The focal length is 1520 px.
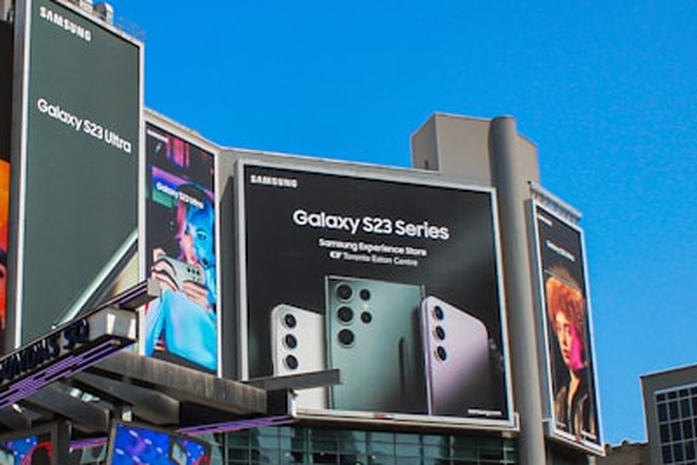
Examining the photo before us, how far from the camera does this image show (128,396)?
123 feet

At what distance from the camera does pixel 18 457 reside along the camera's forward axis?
37468mm

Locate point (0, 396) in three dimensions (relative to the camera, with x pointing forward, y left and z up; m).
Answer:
(35.42, 8.25, -3.88)

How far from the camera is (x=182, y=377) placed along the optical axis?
3726 cm

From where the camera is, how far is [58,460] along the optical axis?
36593mm

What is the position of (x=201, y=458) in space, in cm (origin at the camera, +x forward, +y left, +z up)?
(3925, 384, -591)

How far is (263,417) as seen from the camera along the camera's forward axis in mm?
38345

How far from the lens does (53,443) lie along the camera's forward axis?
36.8 m

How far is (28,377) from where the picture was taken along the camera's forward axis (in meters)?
34.4

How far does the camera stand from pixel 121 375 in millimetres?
36714

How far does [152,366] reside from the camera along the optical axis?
37.3 meters
